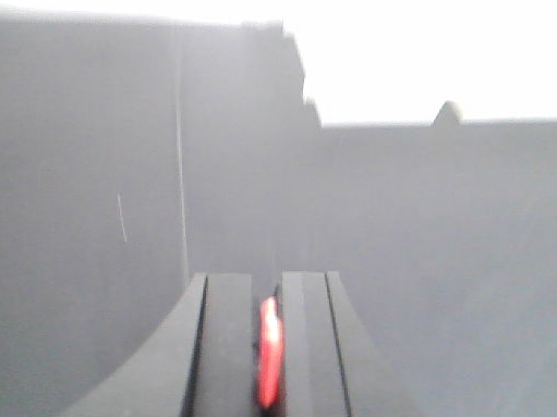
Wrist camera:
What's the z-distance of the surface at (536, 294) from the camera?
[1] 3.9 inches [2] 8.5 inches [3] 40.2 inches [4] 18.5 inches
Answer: 4
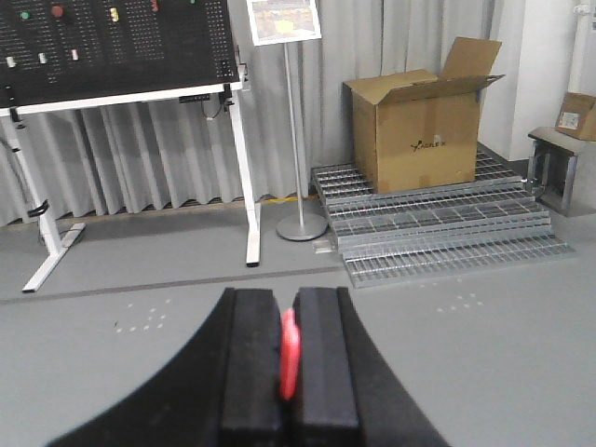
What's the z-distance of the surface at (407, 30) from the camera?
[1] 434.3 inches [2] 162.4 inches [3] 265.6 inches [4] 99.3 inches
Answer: 4
